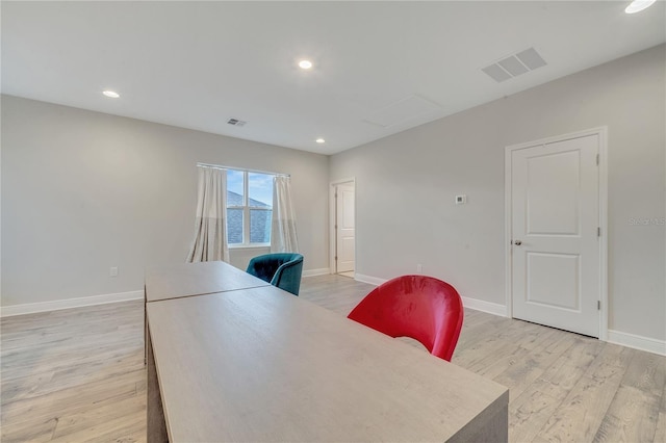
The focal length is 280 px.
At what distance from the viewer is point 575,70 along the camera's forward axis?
2.68 m

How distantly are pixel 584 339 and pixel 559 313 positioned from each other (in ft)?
0.97

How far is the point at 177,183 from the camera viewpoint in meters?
4.24

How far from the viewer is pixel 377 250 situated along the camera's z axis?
15.9 ft

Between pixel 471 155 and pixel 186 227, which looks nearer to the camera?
pixel 471 155

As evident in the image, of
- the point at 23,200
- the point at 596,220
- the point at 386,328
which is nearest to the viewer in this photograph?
the point at 386,328

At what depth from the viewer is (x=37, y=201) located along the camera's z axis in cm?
337

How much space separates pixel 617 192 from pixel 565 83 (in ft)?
3.90

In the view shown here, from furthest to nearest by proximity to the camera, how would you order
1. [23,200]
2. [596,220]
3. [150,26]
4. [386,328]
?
[23,200]
[596,220]
[150,26]
[386,328]

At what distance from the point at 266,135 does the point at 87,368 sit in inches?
144

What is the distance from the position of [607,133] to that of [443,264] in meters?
2.15

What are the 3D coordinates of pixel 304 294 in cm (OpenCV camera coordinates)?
(-44, 112, 421)

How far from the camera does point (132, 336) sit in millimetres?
2699

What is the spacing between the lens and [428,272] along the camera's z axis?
4031mm

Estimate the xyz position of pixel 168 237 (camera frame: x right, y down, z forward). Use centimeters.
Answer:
(-248, 24, 416)

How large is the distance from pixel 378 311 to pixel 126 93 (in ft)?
11.9

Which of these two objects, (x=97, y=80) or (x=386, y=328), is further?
(x=97, y=80)

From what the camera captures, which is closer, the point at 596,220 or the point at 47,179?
the point at 596,220

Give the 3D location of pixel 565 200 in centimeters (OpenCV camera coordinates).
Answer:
(236, -22, 280)

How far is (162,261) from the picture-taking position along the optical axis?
411cm

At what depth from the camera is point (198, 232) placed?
4.32m

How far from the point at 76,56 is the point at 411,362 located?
3.50 meters

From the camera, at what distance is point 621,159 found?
8.18ft
